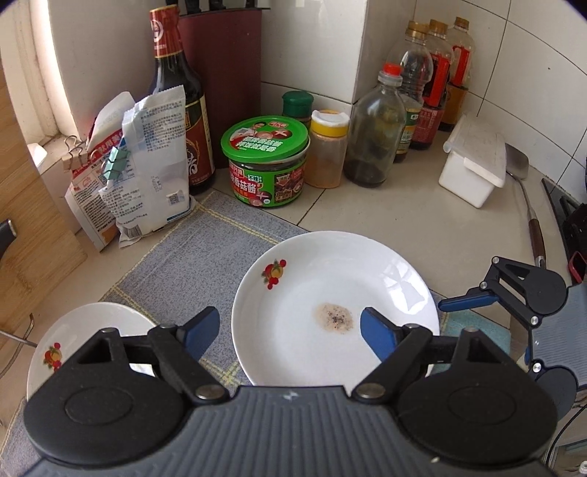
Measured from the camera, is the surface at x=412, y=352 farther than the surface at x=496, y=184? Yes or no? Answer: no
Find the depth of the surface at x=86, y=145. Answer in a sentence. Answer: It's roughly 24 cm from the lens.
Estimate the camera's range to the surface at x=94, y=179. Answer in a sentence. Answer: The camera is 25 cm from the surface at x=94, y=179.
Work out how far the surface at x=216, y=83 is from the camera's viewpoint. Tell me briefly. Answer: Approximately 29 cm.
Depth reading at the surface at x=134, y=109? Answer in a sentence. Answer: It's 22 cm away.
